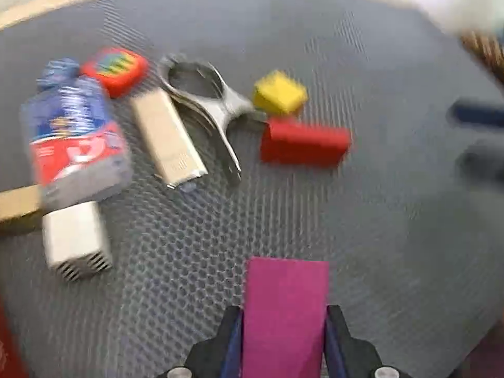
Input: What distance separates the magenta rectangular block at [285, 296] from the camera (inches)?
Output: 4.6 in
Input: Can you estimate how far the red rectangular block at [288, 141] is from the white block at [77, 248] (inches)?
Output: 6.4 in
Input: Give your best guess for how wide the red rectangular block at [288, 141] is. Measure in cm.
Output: 3.3 cm
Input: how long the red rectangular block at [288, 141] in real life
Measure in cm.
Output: 6.9 cm
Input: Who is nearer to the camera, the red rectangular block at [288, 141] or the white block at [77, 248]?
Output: the white block
